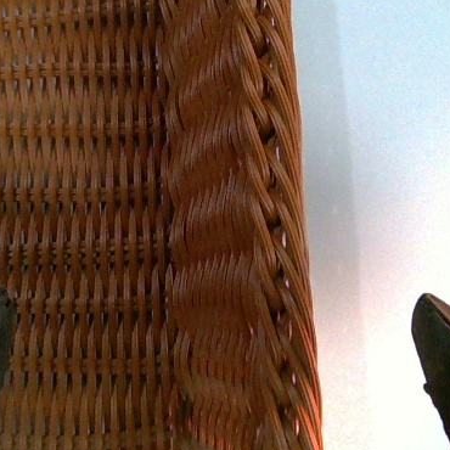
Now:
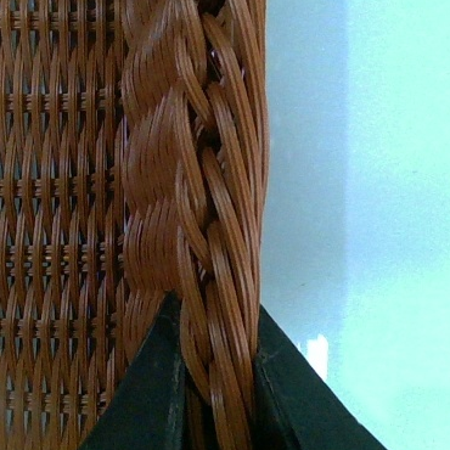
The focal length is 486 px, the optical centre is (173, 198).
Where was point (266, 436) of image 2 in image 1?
on the gripper
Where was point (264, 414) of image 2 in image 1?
on the gripper
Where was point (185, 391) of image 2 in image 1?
on the gripper
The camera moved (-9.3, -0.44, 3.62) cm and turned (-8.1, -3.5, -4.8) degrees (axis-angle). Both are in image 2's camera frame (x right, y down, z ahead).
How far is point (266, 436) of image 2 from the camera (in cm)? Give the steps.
Same point in image 1: it moves with the camera, so can't triangulate
Depth by eye ≈ 7.0 cm
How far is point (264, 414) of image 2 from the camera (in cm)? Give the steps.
Same point in image 1: it moves with the camera, so can't triangulate
Depth by eye ≈ 7.0 cm
